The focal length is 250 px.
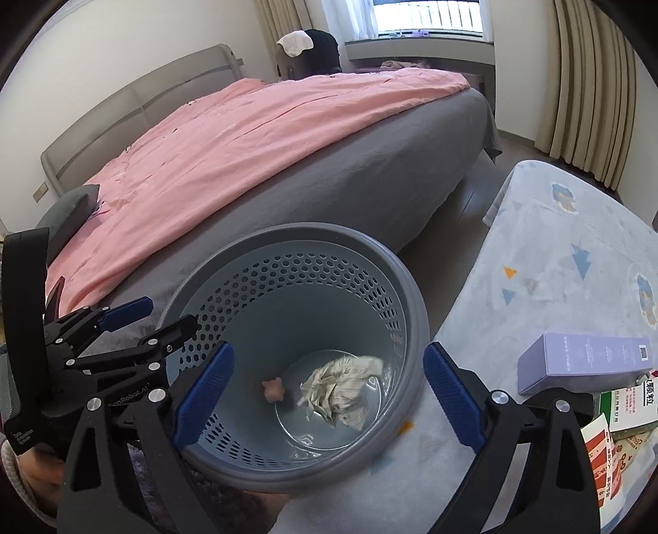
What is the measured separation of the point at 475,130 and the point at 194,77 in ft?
6.948

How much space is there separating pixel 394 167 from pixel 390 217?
10.0cm

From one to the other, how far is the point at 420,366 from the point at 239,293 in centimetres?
24.5

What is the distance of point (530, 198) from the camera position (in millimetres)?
264

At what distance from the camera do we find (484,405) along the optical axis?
0.065 m

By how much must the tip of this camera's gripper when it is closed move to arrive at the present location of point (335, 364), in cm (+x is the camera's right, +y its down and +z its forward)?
(0.9, 11.1, 27.1)

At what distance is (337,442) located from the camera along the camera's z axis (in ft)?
1.072

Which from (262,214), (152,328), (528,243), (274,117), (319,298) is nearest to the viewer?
(528,243)

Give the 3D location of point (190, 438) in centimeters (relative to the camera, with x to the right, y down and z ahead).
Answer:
(-4.7, 5.5, 6.2)

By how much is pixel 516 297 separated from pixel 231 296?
325mm

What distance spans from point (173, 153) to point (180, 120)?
1.226m

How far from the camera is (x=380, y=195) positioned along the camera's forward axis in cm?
43.4

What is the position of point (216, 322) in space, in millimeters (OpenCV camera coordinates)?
(-146, 61, 301)

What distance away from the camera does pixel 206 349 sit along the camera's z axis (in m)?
0.282

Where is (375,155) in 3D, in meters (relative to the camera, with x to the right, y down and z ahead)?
(0.079, -0.209, 0.402)

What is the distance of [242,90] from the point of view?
131.8cm

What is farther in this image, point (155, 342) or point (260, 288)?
point (260, 288)

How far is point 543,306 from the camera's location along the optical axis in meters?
0.170

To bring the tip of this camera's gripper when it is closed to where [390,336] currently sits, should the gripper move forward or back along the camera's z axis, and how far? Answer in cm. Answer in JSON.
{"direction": "forward", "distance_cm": 13.5}

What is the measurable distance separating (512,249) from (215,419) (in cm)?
37.7

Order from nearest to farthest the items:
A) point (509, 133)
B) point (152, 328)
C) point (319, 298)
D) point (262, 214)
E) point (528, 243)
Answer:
point (528, 243)
point (152, 328)
point (262, 214)
point (319, 298)
point (509, 133)

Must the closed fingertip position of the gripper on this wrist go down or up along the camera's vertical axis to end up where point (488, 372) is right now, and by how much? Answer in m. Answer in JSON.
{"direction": "down", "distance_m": 0.037}

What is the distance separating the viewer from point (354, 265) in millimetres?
274

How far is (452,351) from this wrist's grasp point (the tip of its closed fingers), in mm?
105

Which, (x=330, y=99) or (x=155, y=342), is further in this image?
(x=330, y=99)

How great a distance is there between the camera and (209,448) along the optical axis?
0.153m

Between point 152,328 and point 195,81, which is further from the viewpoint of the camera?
point 195,81
